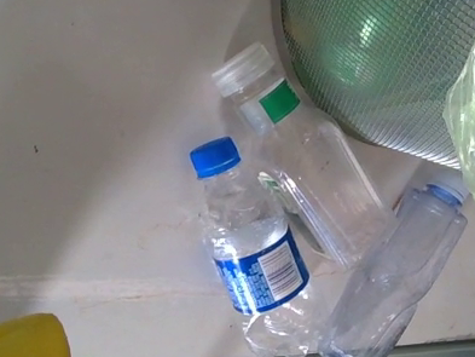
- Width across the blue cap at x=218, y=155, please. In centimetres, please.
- The blue cap at x=218, y=155 is approximately 2.1 cm in width.
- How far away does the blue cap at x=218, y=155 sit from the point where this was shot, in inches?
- The blue cap at x=218, y=155 appears at a camera distance of 12.0 in.
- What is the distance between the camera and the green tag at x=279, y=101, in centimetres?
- Along the camera's viewing axis, the green tag at x=279, y=101 is 31.1 cm out.
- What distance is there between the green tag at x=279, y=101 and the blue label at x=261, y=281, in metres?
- The actual distance between the green tag at x=279, y=101 and the blue label at x=261, y=281 is close to 0.117 m.
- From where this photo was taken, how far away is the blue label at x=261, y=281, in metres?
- The blue label at x=261, y=281 sits 0.306 m from the camera.
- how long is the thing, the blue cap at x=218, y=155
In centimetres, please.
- Based on the photo, the length of the blue cap at x=218, y=155 is estimated at 2.9 cm.
